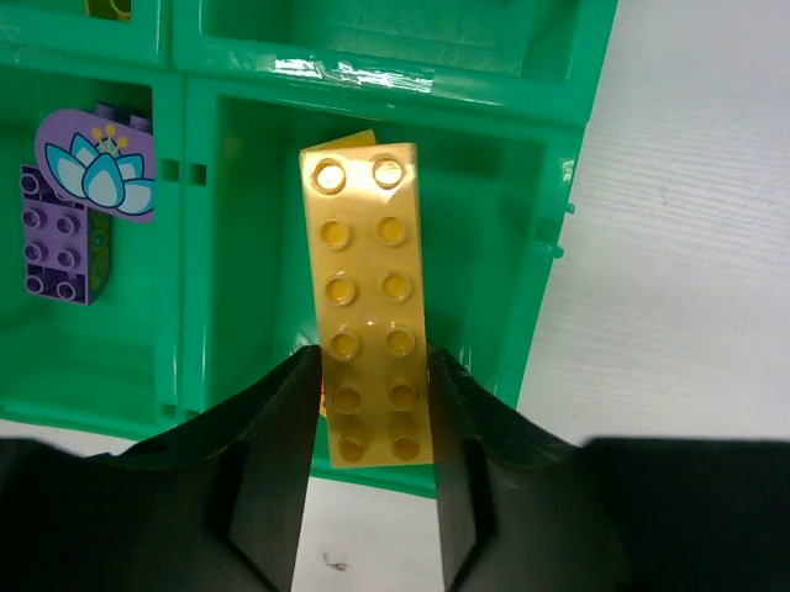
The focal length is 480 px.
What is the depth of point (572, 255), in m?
0.227
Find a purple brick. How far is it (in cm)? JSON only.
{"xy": [56, 241], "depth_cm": 22.4}
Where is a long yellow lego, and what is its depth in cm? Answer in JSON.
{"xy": [365, 296], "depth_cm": 13.5}
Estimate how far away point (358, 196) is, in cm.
13.0
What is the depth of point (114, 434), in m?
0.228
